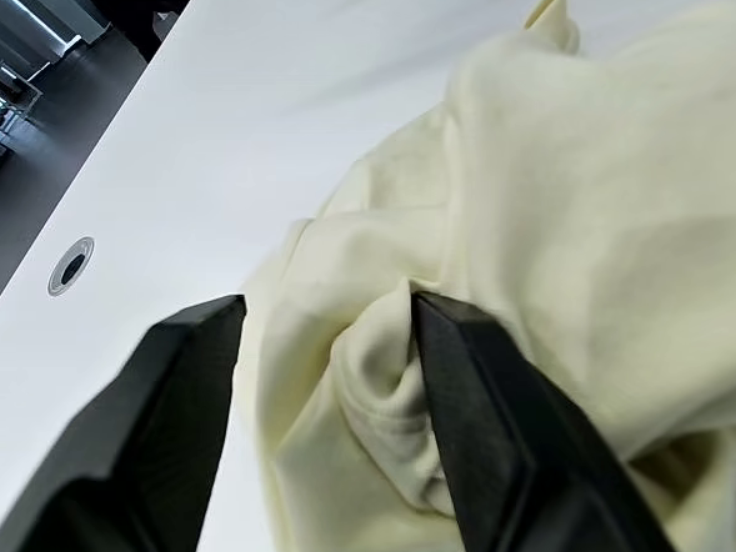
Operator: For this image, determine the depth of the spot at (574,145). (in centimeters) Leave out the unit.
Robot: 9.5
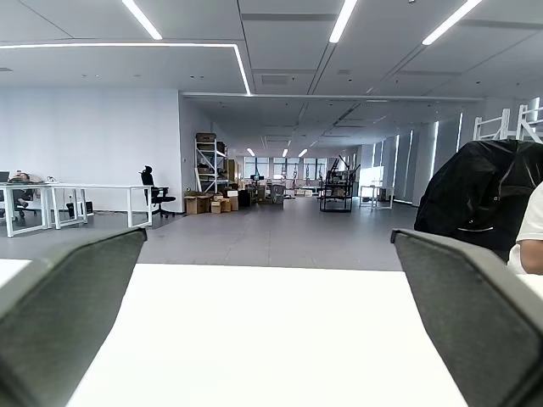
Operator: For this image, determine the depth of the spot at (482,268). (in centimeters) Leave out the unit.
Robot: 5.8
